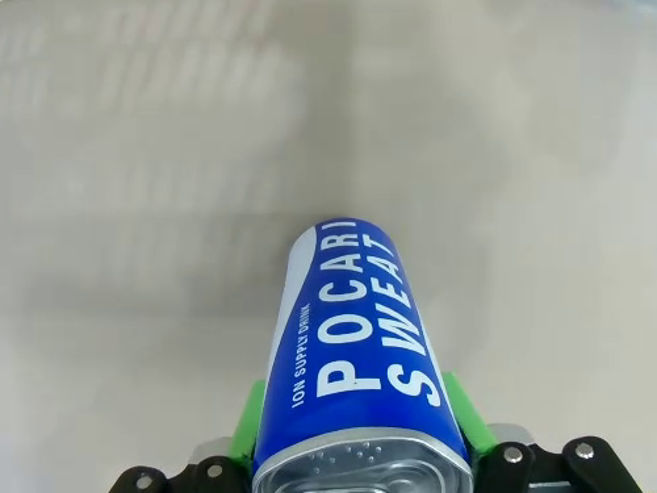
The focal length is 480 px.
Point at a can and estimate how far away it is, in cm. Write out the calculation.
Pixel: (359, 343)
Edges: (265, 390), (445, 387)
Apparent size = √((445 - 265)² + (390 - 387)²) = 180 px
Actual size ≈ 4.5 cm
Depth = focal length · actual size / apparent size = 480 · 4.5 / 180 = 12.0 cm
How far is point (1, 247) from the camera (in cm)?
21.0
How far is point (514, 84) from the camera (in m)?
0.189
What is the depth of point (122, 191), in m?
0.202
